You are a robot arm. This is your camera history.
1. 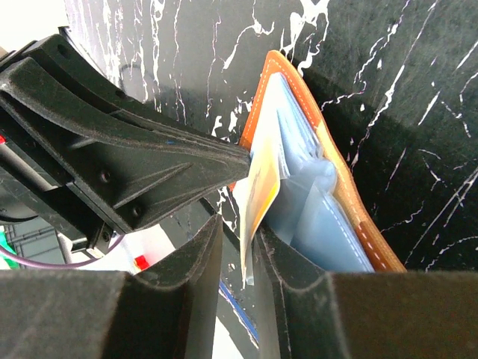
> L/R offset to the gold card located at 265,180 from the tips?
Right 0.5 inches
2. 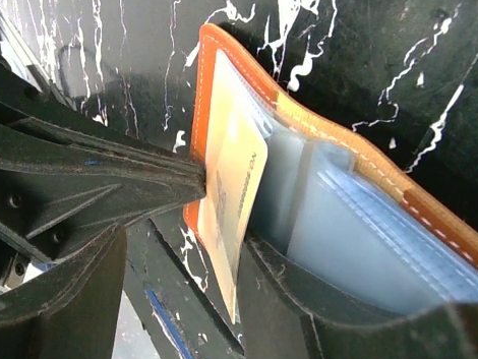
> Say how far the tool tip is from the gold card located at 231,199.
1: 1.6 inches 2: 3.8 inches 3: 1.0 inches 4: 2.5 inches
3
